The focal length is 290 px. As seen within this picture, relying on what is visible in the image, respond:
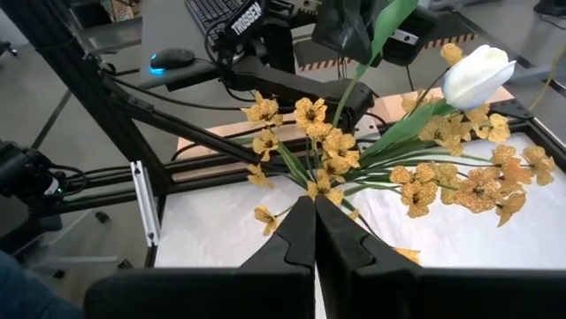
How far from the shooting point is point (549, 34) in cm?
226.6

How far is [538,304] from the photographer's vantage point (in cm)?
3.5

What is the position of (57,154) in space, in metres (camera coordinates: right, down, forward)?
(-1.662, -0.053, 2.057)

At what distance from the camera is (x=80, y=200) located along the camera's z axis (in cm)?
58.2

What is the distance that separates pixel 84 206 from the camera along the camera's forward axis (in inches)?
22.84

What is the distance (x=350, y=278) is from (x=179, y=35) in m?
0.997

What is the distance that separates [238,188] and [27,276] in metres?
0.915

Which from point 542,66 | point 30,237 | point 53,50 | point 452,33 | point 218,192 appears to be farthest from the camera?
point 452,33

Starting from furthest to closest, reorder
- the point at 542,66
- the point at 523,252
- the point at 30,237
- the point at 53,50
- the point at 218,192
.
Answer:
the point at 542,66 > the point at 30,237 > the point at 218,192 > the point at 523,252 > the point at 53,50

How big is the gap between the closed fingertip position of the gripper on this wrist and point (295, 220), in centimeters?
2.8

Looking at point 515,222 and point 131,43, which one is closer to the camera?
point 515,222

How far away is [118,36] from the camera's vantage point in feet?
7.583

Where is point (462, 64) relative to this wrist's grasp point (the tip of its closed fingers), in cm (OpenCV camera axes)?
(11.3, -8.6, 8.8)

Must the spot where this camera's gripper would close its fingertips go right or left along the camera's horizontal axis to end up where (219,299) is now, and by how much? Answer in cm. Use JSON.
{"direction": "left", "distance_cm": 1.9}

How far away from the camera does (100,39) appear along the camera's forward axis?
2318 millimetres

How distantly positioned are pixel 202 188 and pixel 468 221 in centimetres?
48.5

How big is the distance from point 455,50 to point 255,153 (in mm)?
368

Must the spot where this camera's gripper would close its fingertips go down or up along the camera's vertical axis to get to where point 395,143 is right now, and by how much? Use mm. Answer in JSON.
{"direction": "up", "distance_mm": 35}

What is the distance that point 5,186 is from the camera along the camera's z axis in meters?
0.495

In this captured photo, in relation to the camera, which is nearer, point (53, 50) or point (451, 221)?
point (53, 50)

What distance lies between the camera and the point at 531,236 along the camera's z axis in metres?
0.437

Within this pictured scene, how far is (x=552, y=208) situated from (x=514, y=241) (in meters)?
0.097

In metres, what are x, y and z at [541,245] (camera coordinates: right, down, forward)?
(0.383, 0.126, 0.425)

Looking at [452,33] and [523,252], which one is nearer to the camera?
[523,252]

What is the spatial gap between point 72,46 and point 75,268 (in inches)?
56.28

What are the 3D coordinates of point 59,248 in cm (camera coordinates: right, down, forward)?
(-119.1, 45.4, 148.5)

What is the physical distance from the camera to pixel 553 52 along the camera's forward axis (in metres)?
2.111
